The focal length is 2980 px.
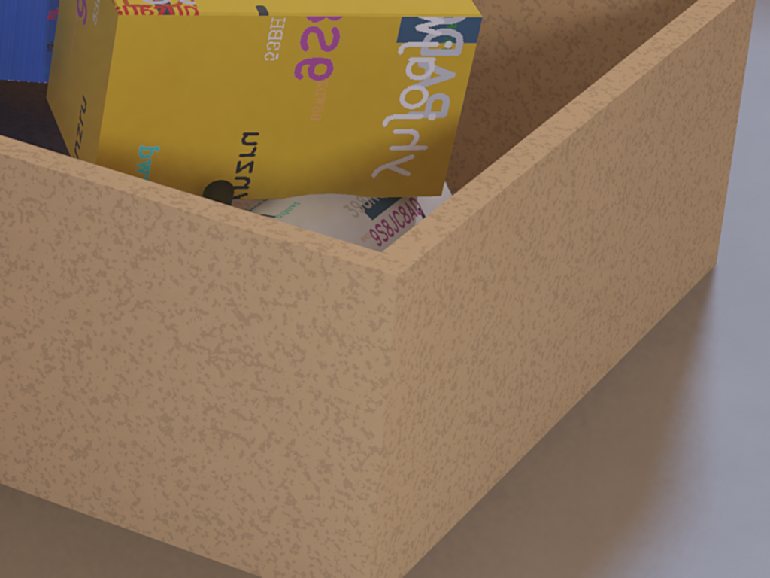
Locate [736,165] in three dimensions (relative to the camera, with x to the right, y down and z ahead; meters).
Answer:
(0.149, -0.052, 1.266)

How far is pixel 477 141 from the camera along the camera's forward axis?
47.18 inches

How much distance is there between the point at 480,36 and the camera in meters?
1.179

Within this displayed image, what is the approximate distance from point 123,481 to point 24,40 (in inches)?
7.12

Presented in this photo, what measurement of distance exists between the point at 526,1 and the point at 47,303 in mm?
291

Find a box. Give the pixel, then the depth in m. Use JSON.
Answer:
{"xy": [265, 92], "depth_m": 1.016}

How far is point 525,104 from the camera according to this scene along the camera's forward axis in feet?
3.876

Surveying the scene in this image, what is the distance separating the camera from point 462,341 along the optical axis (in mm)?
950

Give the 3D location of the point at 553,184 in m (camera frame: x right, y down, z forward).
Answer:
(0.055, -0.035, 0.984)

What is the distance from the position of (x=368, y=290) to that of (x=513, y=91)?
30.6cm

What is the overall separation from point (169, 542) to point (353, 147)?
0.162 m

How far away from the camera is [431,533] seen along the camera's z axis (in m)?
0.974

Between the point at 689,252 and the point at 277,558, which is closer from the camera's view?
the point at 277,558

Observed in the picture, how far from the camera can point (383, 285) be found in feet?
2.915

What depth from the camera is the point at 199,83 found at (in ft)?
3.299

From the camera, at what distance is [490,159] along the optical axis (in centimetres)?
119.9

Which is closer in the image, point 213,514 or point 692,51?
point 213,514
